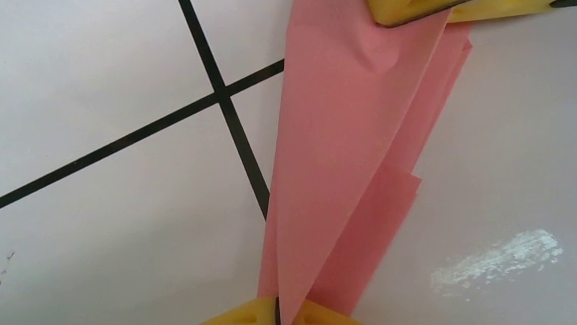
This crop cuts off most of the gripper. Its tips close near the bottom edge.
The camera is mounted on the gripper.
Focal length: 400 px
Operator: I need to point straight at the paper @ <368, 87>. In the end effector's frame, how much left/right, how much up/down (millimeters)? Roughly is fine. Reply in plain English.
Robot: The in-plane displacement from the gripper axis to the paper @ <368, 87> amounts to 22 mm right and 47 mm up.
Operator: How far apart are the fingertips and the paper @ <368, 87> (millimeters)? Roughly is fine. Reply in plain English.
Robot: The separation between the fingertips and the paper @ <368, 87> measures 62 mm.
